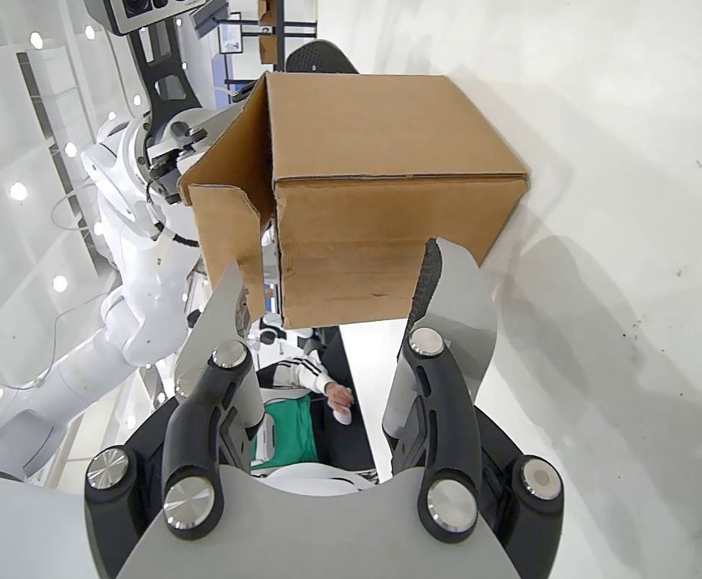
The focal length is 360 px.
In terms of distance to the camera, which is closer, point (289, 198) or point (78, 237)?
point (289, 198)

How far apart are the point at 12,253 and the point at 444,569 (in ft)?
16.11

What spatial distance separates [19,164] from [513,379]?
5062mm

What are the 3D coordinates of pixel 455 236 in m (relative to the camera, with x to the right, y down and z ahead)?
(0.035, -0.018, 0.126)

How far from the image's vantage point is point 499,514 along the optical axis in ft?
0.23

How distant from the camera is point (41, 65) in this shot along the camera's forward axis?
354.9 centimetres

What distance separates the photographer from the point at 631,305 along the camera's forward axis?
0.08 m

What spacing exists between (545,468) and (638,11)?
9.9 cm

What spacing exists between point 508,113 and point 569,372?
0.09m

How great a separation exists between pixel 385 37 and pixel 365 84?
12.7 cm

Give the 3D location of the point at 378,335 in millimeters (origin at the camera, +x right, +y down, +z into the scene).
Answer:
(18, 42, 315)

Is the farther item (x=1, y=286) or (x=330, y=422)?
(x=1, y=286)

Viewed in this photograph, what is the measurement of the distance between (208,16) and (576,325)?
9.173ft

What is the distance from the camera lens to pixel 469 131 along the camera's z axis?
0.12 meters

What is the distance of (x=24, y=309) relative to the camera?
356.0 cm

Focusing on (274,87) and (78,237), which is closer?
(274,87)

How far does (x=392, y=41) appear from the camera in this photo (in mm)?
216

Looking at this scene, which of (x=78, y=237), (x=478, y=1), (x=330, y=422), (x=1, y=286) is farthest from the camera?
(x=78, y=237)

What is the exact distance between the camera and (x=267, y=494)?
0.06m

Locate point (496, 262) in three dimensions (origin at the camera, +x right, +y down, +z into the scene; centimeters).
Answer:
(5.3, -0.9, 13.7)

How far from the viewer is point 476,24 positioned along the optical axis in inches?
5.04

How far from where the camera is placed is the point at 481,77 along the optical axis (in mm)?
131

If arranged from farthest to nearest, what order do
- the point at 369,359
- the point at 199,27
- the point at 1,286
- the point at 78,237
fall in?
the point at 78,237
the point at 1,286
the point at 199,27
the point at 369,359
